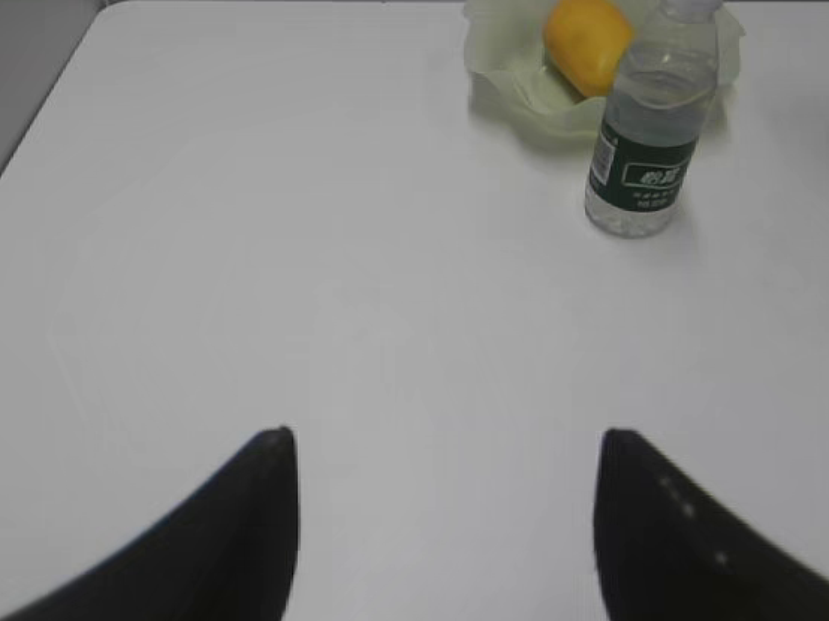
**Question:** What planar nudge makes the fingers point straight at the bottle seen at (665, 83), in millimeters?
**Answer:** The offset is 123mm right and 35mm up.

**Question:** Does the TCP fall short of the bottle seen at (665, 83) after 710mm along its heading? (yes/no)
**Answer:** No

